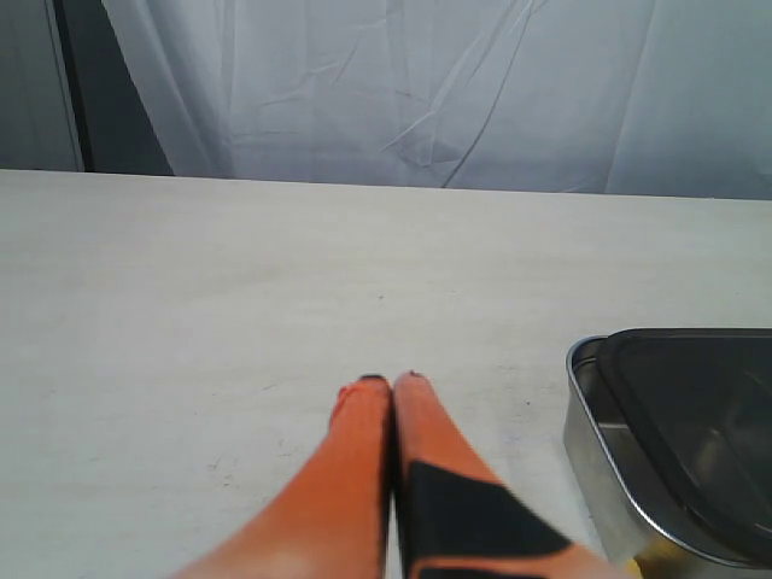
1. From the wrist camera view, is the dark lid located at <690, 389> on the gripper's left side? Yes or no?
no
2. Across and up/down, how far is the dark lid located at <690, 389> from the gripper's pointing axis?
Go 18.4 centimeters right and 12.7 centimeters down.
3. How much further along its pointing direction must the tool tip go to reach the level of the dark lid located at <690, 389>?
21.2 centimeters or so.
